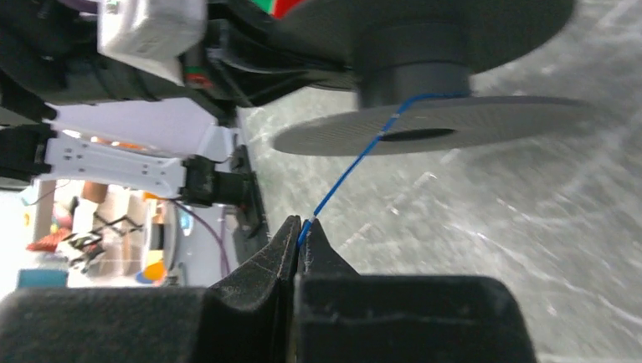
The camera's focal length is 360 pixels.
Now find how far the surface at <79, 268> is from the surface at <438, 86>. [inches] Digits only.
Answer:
116.4
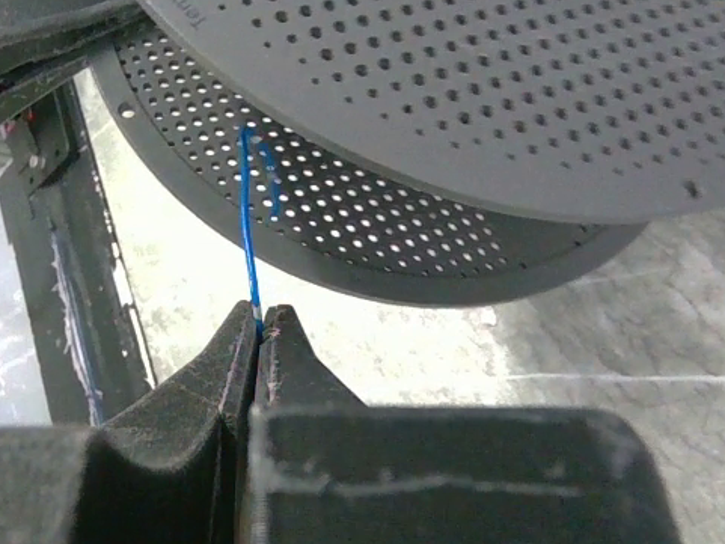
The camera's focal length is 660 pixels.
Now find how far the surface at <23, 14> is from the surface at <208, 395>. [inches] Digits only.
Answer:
4.9
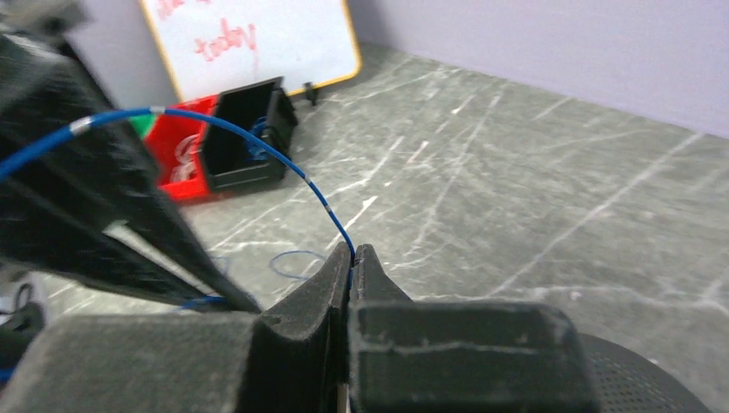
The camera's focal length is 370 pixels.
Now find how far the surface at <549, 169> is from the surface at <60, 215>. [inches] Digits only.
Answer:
18.2
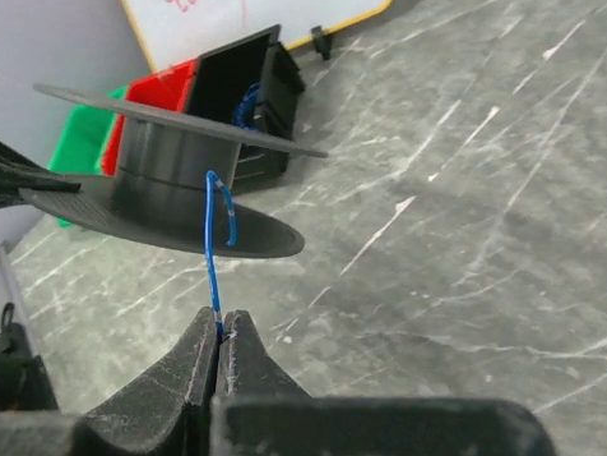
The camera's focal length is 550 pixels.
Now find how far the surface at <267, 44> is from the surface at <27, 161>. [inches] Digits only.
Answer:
14.5
